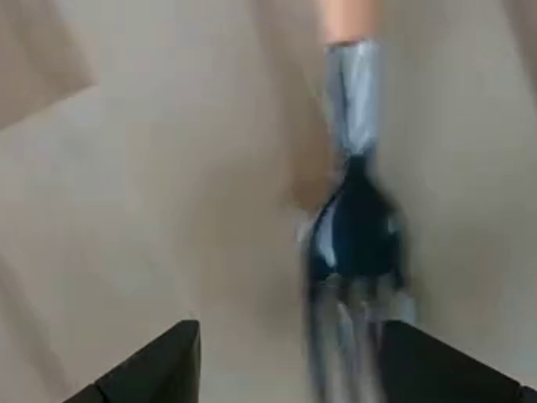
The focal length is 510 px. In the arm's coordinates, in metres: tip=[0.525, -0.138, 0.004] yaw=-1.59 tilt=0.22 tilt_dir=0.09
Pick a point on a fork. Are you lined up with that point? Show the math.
Fork: at (353, 264)
Spot straight below the gripper: (300, 341)
Gap right in the picture ~ 0.011 m
Gap up in the picture ~ 0.018 m
Picture right, in the arm's axes = (cos(yaw), sin(yaw)) = (cos(-1.59), sin(-1.59)) = (-0.019, -1.000)
Picture up, in the arm's axes = (-sin(yaw), cos(yaw)) = (1.000, -0.019)
Move = gap right * picture right + gap up * picture up = 0.011 * (-0.019, -1.000) + 0.018 * (1.000, -0.019) = (0.018, -0.011) m
New position = tip + move = (0.525, -0.138) + (0.018, -0.011) = (0.543, -0.149) m
Length of the move = sqrt(0.018**2 + (-0.011)**2) = 0.021 m
Lined up (within 0.02 m)? 0.021 >= 0.02, so no
